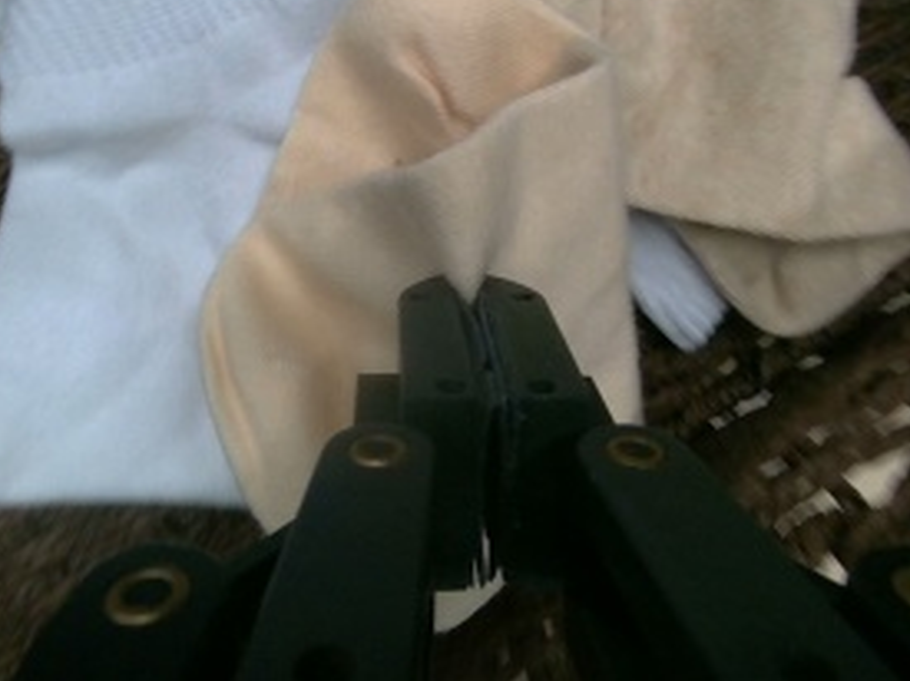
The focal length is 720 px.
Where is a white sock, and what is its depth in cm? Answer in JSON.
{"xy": [160, 14], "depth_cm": 14.0}
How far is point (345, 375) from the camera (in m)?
0.13
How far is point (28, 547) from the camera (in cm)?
16.3
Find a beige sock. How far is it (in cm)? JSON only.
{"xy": [448, 173], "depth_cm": 10.6}
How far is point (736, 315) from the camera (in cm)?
19.4
